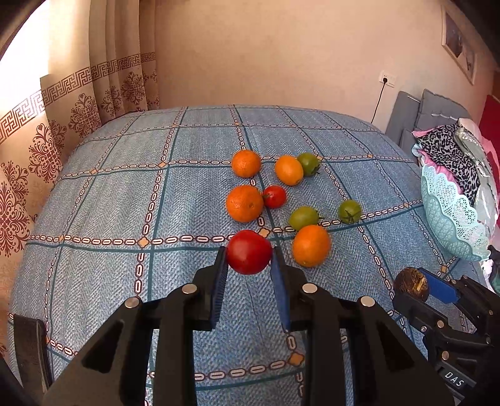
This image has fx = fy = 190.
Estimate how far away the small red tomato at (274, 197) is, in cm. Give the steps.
Real size ≈ 2.6 cm
Edges: (272, 185), (277, 208)
Apparent size = √((277 - 272)² + (208 - 185)²) = 24 px
Depth = focal length · real size / apparent size = 190 · 2.6 / 24 = 20.6 cm
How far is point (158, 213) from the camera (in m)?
0.198
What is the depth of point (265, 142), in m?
0.315
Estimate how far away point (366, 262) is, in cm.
17.8
